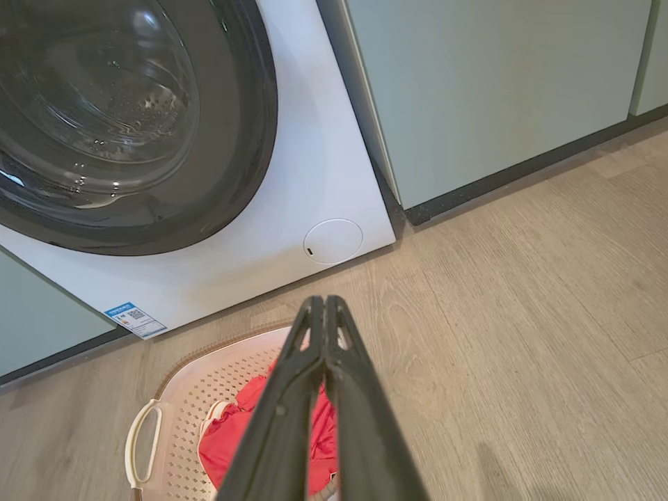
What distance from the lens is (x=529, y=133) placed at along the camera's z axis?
0.577 metres

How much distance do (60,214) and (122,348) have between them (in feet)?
1.457

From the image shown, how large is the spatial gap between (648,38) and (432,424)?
0.655 metres

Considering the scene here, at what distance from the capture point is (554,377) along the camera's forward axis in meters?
0.449

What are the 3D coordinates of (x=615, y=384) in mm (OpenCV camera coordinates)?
(342, 163, 419)

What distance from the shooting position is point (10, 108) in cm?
41.4

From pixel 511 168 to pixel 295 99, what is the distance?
1.365ft

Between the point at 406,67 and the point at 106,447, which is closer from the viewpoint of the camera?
the point at 406,67

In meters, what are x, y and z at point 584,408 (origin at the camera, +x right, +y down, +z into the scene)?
(0.299, 0.190, 0.414)

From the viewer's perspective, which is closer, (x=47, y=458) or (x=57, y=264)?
(x=57, y=264)

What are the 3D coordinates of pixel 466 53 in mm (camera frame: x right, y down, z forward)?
(182, -271, 472)

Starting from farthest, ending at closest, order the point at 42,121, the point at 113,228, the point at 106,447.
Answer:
the point at 106,447, the point at 113,228, the point at 42,121

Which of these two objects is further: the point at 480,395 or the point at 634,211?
the point at 634,211

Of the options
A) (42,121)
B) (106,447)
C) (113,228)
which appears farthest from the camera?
(106,447)

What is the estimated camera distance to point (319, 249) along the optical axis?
64.8 cm

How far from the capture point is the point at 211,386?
52.8 centimetres

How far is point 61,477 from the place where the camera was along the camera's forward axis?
623 millimetres

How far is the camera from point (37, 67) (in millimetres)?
392

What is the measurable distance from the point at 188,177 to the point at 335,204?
235mm

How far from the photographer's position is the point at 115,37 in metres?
0.383

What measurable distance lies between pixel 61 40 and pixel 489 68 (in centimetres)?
55.5

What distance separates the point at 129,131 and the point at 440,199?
0.516 m

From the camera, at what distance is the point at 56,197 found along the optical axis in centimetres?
48.3
